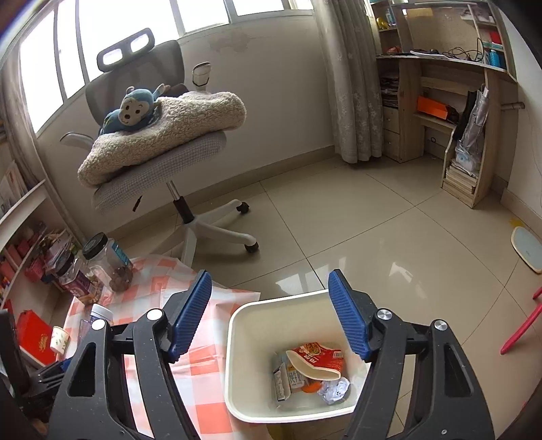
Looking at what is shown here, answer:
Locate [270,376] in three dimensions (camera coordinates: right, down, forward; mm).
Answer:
(-2, 394, 425)

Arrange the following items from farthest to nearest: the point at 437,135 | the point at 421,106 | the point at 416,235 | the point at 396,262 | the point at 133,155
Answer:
the point at 437,135, the point at 421,106, the point at 416,235, the point at 396,262, the point at 133,155

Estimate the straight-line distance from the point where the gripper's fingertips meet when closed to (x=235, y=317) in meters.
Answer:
0.284

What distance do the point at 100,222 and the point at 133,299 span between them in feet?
3.928

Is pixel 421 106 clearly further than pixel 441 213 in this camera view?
Yes

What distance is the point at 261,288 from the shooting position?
0.730m

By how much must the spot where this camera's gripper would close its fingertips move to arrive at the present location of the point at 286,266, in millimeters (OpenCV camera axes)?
(56, 136, 658)

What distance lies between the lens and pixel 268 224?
1017 millimetres

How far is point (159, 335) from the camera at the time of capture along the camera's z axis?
0.064 meters

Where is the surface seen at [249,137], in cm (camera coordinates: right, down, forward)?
(-13.6, -53.6, 126.3)

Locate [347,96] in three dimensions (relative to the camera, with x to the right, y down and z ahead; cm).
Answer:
(43.1, -70.1, 96.9)

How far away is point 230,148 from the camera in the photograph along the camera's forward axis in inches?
49.86

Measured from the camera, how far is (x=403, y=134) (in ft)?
3.529

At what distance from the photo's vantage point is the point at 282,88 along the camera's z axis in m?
1.130

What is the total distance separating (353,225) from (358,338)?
862 mm

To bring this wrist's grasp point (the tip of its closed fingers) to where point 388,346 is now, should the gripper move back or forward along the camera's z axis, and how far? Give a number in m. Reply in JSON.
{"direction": "back", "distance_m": 0.074}

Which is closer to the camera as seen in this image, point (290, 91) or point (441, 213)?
point (441, 213)

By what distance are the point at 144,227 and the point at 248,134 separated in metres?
0.993

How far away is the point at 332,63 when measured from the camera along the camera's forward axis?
883 millimetres

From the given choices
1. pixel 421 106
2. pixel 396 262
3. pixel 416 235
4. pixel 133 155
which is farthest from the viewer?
pixel 421 106

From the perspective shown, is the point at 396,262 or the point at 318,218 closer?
the point at 396,262

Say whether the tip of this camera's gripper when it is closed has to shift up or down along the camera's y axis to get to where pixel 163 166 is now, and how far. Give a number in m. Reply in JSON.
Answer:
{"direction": "up", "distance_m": 0.184}

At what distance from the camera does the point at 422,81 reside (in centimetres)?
86.8

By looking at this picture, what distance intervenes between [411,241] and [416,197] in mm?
345

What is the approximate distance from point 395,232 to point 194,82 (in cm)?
102.5

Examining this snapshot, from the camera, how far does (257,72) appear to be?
40.86 inches

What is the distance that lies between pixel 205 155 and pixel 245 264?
474 mm
